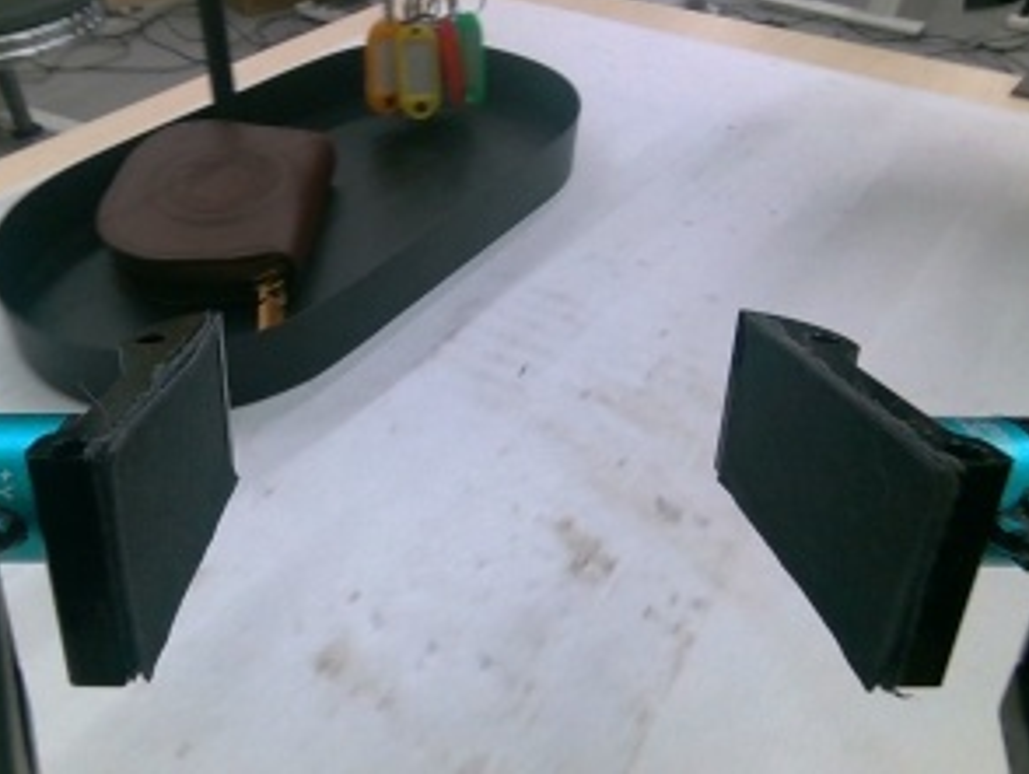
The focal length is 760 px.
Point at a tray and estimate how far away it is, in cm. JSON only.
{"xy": [442, 180], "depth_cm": 37.5}
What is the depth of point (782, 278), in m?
0.311
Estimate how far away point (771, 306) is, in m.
0.297
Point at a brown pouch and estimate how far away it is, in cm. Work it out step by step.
Pixel: (222, 187)
Opposite edges: (104, 200), (316, 226)
Span in pixels = √((316 - 104)² + (226 - 200)²) = 214 px
Actual span ≈ 8.6 cm
Distance = focal length × actual span / span in pixels = 760 × 8.6 / 214 = 30.5 cm
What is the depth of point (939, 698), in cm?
18.4
